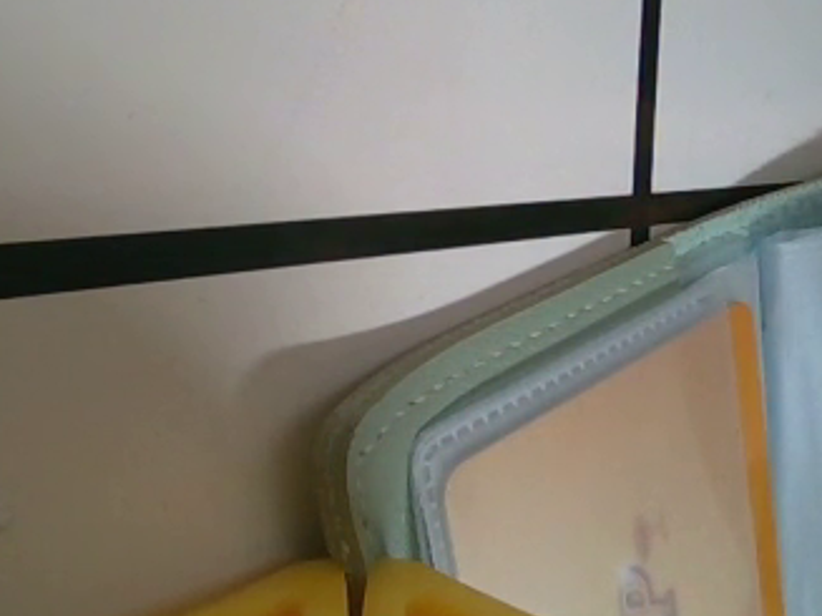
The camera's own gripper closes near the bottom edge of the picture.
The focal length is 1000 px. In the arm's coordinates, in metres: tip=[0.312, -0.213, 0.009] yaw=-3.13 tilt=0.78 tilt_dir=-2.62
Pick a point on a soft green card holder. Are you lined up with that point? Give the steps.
Soft green card holder: at (375, 524)
Where the gripper would land if it went straight down: (341, 602)
Error right in the picture ≈ -0.001 m
Error up in the picture ≈ 0.010 m
Picture right, in the arm's axes = (cos(yaw), sin(yaw)) = (cos(-3.13), sin(-3.13)) = (-1.000, -0.012)
Picture up, in the arm's axes = (-sin(yaw), cos(yaw)) = (0.012, -1.000)
Move = error right · picture right + error up · picture up = -0.001 · (-1.000, -0.012) + 0.010 · (0.012, -1.000) = (0.001, -0.010) m
Goal = tip + move = (0.312, -0.213) + (0.001, -0.010) = (0.313, -0.223) m
Length of the move = √(0.001² + (-0.010)²) = 0.010 m
Lined up (within 0.02 m)? 0.010 < 0.02, so yes
